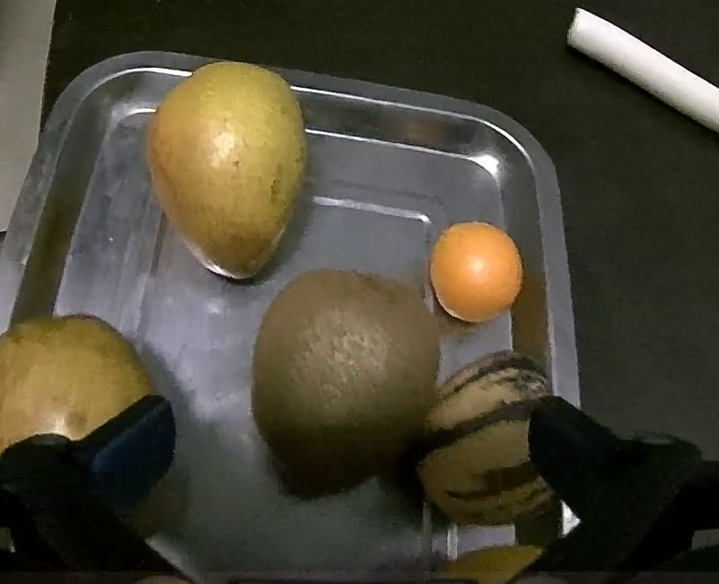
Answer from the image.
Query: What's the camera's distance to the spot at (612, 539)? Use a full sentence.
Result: In this image, the depth of the spot at (612, 539) is roughly 2.9 inches.
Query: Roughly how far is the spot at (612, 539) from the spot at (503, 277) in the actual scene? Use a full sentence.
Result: The Euclidean distance from the spot at (612, 539) to the spot at (503, 277) measures 5.8 inches.
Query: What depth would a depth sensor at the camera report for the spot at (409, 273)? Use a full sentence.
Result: Looking through the camera, the spot at (409, 273) is about 9.6 inches away.
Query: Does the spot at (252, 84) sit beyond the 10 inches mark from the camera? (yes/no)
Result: No.
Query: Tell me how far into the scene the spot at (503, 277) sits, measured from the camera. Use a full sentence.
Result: From the viewpoint of this photo, the spot at (503, 277) is 8.5 inches away.
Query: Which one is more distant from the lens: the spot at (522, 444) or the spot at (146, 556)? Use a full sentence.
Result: In terms of distance to the camera, between the spot at (522, 444) and the spot at (146, 556) the larger belongs to the spot at (522, 444).
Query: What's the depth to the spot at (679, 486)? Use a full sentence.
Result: As far as I can tell, the spot at (679, 486) is 3.4 inches from the camera.
